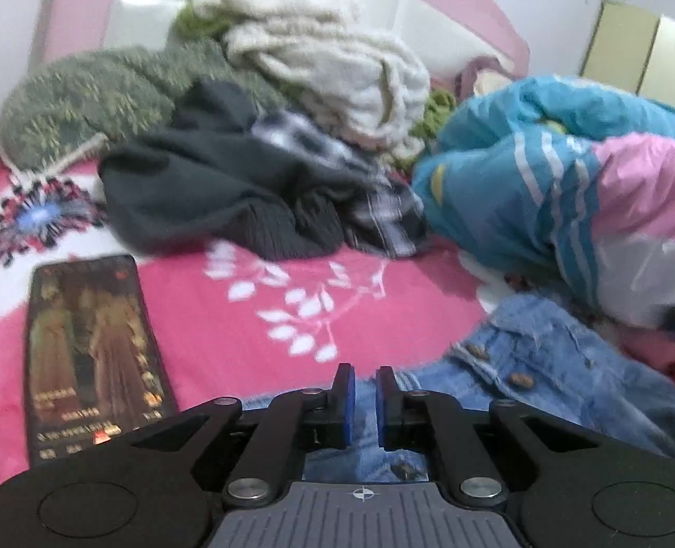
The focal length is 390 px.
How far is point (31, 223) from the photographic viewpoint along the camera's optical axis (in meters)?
0.24

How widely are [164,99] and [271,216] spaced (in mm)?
261

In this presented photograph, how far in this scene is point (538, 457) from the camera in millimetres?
63

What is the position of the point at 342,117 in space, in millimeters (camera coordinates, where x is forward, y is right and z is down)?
(559, 5, -234)

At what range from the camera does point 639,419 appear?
0.20m

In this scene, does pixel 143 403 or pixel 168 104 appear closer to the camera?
pixel 143 403

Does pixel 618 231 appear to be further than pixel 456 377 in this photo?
Yes

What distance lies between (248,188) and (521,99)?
0.37 metres

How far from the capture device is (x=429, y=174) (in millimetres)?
494

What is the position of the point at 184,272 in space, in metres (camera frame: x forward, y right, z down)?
(0.256, -0.104, -0.002)

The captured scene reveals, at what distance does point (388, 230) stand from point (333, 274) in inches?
3.61

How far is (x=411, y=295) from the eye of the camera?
322 mm

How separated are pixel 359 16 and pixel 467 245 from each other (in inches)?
18.54

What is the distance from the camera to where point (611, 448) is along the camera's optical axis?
0.196 feet

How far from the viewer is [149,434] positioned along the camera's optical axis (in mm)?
76

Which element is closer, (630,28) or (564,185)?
(564,185)

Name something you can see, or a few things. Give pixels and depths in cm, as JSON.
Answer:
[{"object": "jeans", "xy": [563, 383], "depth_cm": 23.2}, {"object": "dark garments", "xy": [217, 199], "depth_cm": 27.8}, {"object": "cream knit", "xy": [332, 74], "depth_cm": 50.4}, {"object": "phone", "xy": [90, 351], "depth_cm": 16.5}, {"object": "pink bedspread", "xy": [258, 315], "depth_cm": 24.2}]

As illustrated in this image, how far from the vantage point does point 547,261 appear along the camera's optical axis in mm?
365
